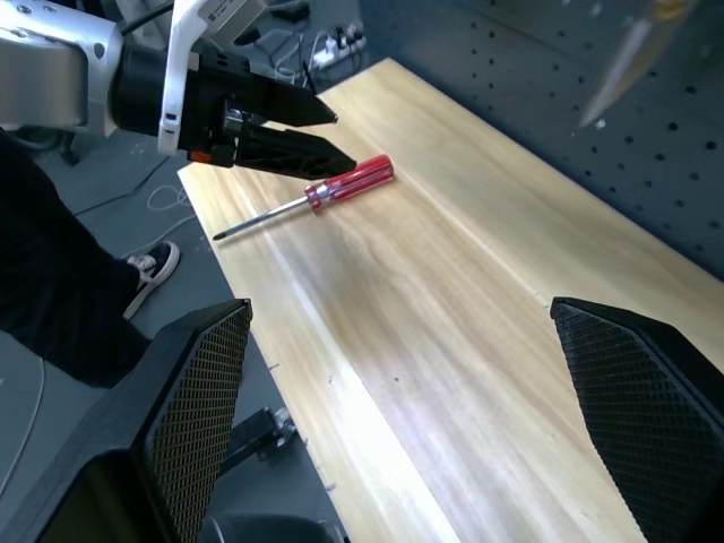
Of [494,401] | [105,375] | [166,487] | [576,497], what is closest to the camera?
[166,487]

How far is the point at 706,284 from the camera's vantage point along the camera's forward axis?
0.294 meters

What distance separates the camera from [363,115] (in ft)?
1.605

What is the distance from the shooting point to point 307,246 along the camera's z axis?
0.394 metres

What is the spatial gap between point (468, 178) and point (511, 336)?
0.521 ft

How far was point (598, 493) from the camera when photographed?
24.6 cm

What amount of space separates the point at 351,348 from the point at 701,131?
0.831 ft

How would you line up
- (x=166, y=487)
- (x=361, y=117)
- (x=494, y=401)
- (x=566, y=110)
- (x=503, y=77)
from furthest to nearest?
(x=361, y=117) > (x=503, y=77) > (x=566, y=110) > (x=494, y=401) > (x=166, y=487)

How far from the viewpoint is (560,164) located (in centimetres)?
37.3

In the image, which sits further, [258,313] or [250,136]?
[258,313]

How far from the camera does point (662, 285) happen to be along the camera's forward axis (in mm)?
301

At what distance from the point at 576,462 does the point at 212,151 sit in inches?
10.97

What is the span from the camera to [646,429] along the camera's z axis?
7.1cm

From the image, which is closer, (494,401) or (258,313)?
(494,401)

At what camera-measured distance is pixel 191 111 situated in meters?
0.245

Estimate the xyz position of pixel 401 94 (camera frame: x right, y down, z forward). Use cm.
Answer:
(5.1, -19.7, 49.6)

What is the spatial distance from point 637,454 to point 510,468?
21.2 centimetres

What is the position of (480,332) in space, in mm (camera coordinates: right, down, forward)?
(88, 43, 313)

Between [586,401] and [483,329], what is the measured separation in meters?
0.229

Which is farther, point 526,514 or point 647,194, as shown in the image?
point 647,194

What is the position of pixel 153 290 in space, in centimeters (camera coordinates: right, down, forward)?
(-62.5, 5.9, 137.6)

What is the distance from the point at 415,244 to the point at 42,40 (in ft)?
0.885

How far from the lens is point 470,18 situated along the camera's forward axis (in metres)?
0.376
